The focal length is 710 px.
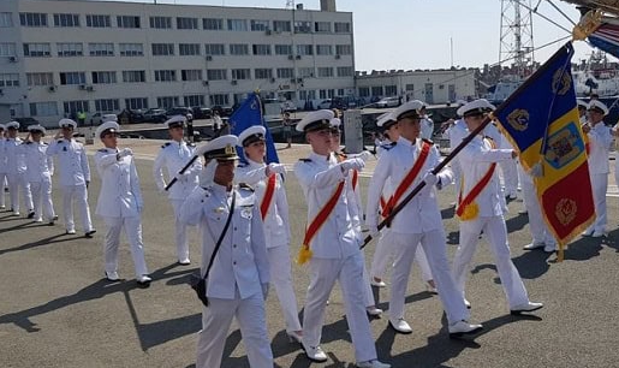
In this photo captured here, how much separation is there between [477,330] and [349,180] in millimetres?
1772

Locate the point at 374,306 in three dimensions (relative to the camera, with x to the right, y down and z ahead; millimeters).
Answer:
(655, 1229, 7198)

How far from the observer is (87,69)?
69.0m

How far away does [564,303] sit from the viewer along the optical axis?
280 inches

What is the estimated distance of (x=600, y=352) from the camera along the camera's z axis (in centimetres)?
569

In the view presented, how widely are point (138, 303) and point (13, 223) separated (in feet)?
26.4

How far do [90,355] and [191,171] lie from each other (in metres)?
4.12

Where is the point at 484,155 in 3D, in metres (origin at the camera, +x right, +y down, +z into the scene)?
(1.68, -0.27, 6.80)

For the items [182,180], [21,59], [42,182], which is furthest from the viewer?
[21,59]

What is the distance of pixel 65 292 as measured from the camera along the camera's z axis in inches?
352

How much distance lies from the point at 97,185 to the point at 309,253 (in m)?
16.1

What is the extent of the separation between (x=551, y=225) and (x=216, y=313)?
3.04 meters

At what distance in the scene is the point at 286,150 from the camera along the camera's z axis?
2897 cm

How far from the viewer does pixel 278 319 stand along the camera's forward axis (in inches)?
288

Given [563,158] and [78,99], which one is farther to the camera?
[78,99]

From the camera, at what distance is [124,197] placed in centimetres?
931

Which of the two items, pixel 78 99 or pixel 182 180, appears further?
pixel 78 99

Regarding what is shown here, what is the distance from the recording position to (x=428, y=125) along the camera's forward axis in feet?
48.6

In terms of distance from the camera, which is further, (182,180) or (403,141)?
(182,180)

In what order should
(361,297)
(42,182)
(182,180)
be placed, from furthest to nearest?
(42,182), (182,180), (361,297)

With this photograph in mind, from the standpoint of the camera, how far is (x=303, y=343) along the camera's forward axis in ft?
20.2

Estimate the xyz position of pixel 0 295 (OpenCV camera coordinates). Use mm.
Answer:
(-3850, 1386, 9006)

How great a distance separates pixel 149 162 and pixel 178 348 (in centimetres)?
2177
